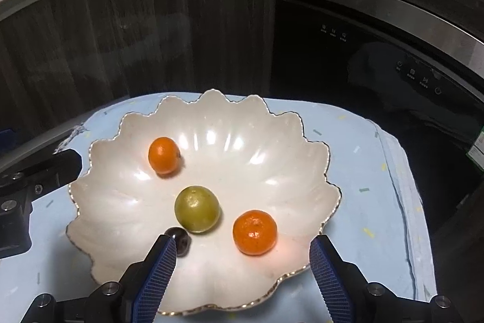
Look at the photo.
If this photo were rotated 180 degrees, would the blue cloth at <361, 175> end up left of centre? yes
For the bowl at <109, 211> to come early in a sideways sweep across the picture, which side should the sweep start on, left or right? left
